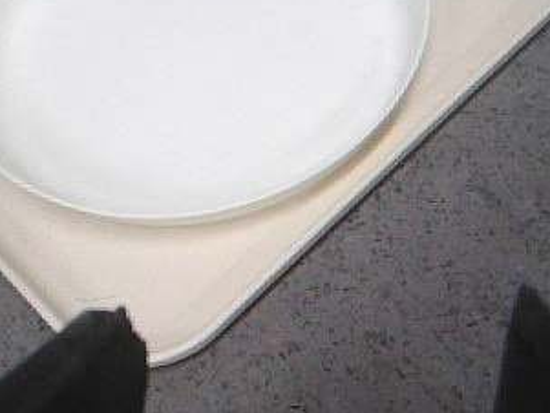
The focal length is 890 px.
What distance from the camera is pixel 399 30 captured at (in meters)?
0.34

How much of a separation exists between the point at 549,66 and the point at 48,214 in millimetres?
192

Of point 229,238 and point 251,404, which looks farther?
point 229,238

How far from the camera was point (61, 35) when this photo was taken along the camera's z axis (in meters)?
0.36

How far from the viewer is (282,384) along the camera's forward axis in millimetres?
284

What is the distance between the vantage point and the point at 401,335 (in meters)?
0.29

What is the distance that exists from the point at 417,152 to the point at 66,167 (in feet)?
0.42

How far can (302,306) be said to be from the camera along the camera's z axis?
0.971 feet

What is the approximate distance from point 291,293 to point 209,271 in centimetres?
2.9

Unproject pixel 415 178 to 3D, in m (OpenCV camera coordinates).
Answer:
(0.050, -0.010, 0.315)

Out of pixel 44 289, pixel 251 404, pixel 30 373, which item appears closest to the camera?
pixel 30 373

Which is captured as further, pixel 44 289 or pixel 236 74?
pixel 236 74

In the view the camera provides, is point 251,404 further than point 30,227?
No

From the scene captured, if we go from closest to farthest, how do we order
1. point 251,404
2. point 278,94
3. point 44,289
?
point 251,404 → point 44,289 → point 278,94

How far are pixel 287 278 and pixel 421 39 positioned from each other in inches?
4.02

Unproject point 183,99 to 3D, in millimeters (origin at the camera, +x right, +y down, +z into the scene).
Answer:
(-35, -41, 341)

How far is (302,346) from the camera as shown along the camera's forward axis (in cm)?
28.9

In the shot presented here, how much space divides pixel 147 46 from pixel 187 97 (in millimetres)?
32

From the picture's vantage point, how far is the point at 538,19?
1.103ft

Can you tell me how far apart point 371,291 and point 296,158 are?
5.7 cm

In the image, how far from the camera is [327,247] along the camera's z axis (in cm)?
30.6

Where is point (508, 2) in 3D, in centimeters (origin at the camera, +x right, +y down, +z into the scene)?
(9.3, -8.1, 34.9)

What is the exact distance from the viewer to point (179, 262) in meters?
0.31
